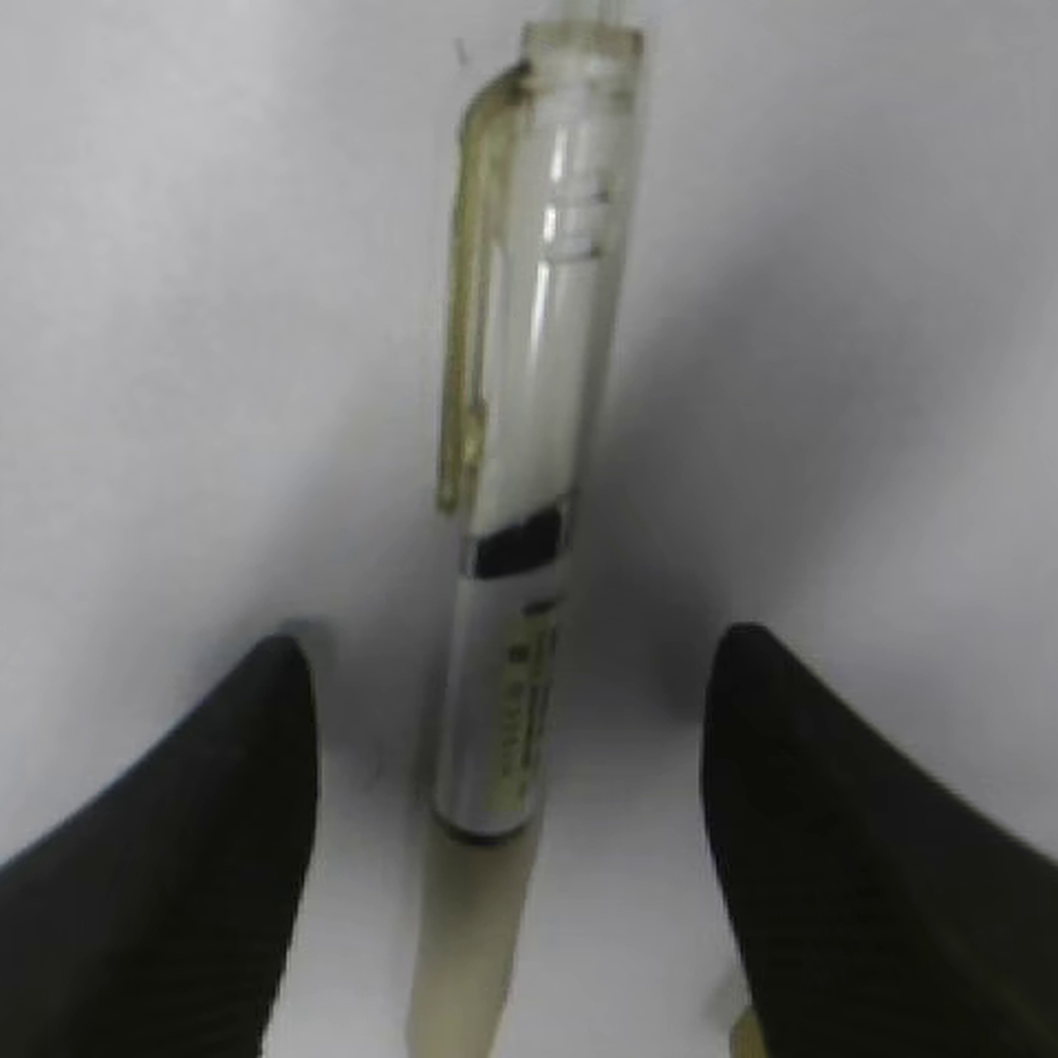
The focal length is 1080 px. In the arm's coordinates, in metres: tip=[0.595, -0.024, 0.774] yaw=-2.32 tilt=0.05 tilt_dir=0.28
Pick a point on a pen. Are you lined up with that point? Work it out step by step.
Pen: pixel (552, 126)
Spot straight below the gripper: (514, 715)
Gap right in the picture: about 0.003 m
Gap up in the picture: about 0.063 m
Picture right, in the arm's axes = (cos(yaw), sin(yaw)) = (cos(-2.32), sin(-2.32)) = (-0.681, -0.732)
Picture up, in the arm's axes = (-sin(yaw), cos(yaw)) = (0.732, -0.681)
Move = gap right * picture right + gap up * picture up = 0.003 * (-0.681, -0.732) + 0.063 * (0.732, -0.681) = (0.044, -0.045) m
Goal = tip + move = (0.595, -0.024) + (0.044, -0.045) = (0.639, -0.069) m
Distance to move = sqrt(0.044^2 + (-0.045)^2) = 0.063 m
Lined up (within 0.02 m)? 0.063 >= 0.02, so no
